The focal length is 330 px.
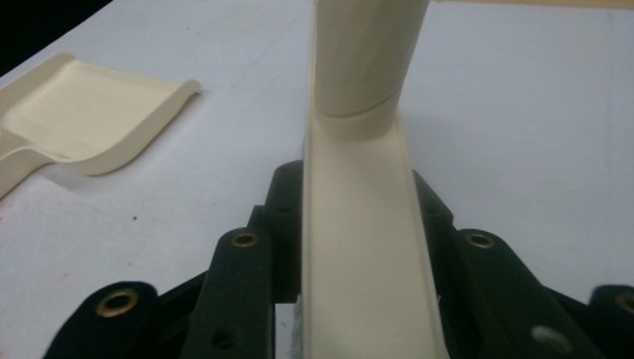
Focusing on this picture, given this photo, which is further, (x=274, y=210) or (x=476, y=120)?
(x=476, y=120)

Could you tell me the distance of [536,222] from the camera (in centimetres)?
15.1

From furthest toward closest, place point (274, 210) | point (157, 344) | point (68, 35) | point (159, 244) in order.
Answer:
1. point (68, 35)
2. point (159, 244)
3. point (274, 210)
4. point (157, 344)

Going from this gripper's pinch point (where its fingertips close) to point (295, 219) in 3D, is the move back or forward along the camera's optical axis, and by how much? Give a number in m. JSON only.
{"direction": "back", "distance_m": 0.031}

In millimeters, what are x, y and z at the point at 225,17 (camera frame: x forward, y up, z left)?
(333, 167, 94)

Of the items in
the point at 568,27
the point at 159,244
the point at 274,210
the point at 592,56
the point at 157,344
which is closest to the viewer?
the point at 157,344

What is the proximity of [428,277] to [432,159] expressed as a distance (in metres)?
0.12

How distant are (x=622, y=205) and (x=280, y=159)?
17.3cm

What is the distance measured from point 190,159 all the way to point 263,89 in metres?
0.08

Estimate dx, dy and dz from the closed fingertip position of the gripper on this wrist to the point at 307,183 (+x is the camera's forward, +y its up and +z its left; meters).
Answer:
(-0.026, 0.005, 0.011)

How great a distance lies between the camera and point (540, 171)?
0.17 m

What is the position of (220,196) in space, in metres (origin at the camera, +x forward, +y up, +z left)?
(0.191, -0.010, 0.056)

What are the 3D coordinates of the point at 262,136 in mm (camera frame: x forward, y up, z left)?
(216, 28, 36)

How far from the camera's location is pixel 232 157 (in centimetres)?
20.8

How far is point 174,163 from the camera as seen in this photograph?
0.702ft

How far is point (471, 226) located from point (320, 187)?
10.3 cm

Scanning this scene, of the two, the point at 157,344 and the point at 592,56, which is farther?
the point at 592,56

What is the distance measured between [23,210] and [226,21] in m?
0.24

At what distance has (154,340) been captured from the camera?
58 millimetres

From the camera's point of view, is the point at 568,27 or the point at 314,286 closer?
the point at 314,286

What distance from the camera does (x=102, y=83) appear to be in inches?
11.45

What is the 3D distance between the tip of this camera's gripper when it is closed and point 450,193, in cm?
8.2

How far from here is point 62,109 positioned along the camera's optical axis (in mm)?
275

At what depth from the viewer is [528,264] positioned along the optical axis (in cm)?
14.0

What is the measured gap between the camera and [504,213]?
0.16 m

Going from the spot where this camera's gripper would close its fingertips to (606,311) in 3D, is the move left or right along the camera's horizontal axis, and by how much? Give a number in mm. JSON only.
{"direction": "right", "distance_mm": 42}

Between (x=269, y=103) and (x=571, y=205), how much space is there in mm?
188
